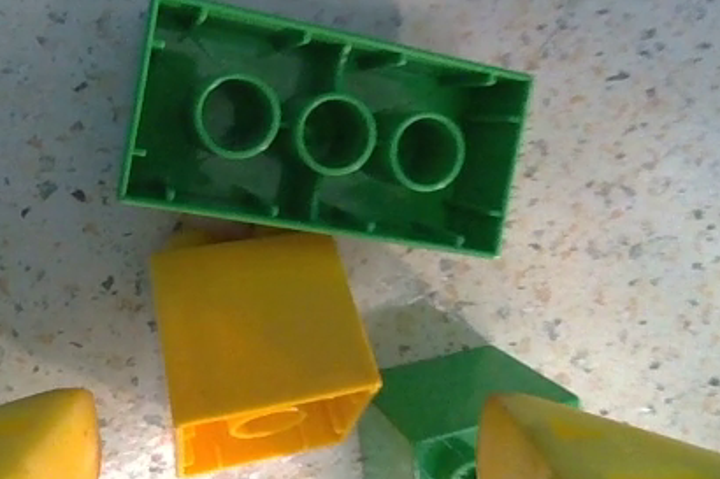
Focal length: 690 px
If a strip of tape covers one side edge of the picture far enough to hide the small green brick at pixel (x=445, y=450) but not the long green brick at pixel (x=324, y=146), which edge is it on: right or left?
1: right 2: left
1
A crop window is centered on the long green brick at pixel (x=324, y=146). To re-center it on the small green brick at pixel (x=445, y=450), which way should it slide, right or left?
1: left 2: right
2
